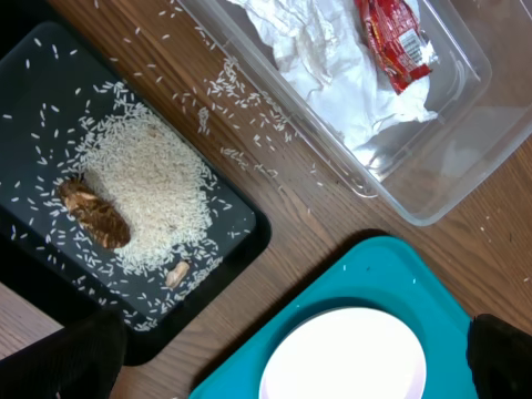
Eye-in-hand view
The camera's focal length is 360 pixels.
How far is the red wrapper at 399,43 from the tool's pointing line, up or down, in the wrist camera image? Reply in plain English.

58 millimetres up in the wrist view.

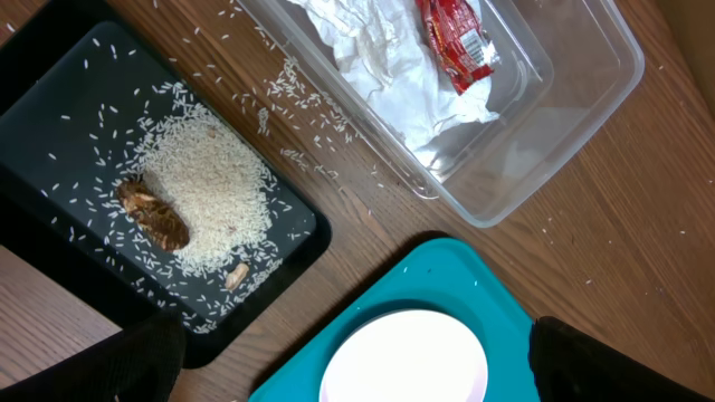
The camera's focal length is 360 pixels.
How far is the black tray at 53,89 from the tool's pointing line, up or down, in the wrist camera image? Reply in plain English.

28 millimetres up in the wrist view.

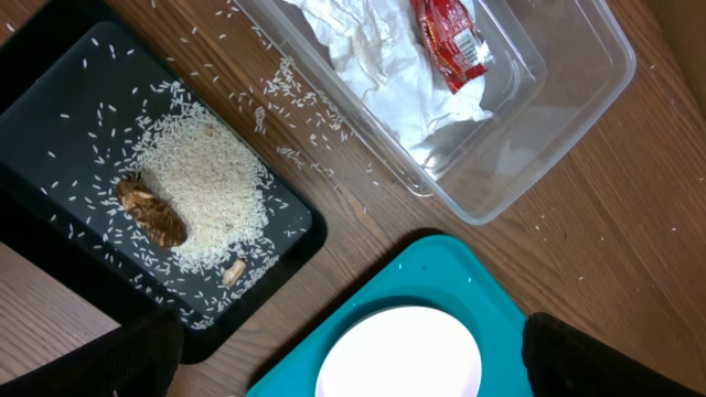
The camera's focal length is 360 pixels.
How far is the white bowl at 405,354 from the tool's pointing line, up or down, in the wrist camera image? Reply in plain English.

253 millimetres down in the wrist view.

